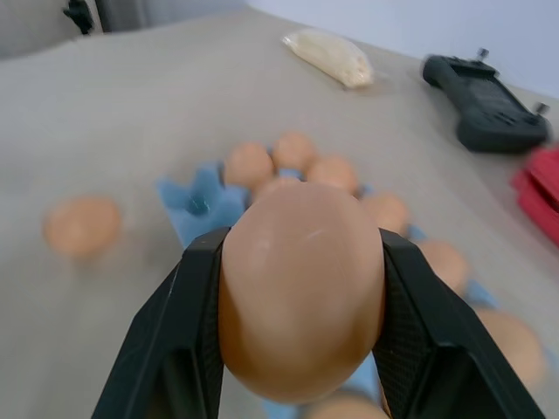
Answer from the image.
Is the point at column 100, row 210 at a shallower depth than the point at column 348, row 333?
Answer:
nope
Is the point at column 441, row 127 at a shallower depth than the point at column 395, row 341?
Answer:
nope
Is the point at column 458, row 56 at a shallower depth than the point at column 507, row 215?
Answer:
nope
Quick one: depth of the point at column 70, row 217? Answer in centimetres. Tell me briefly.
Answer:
22.1 cm or so.
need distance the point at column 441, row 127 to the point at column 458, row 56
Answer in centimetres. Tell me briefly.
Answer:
approx 21.2 cm
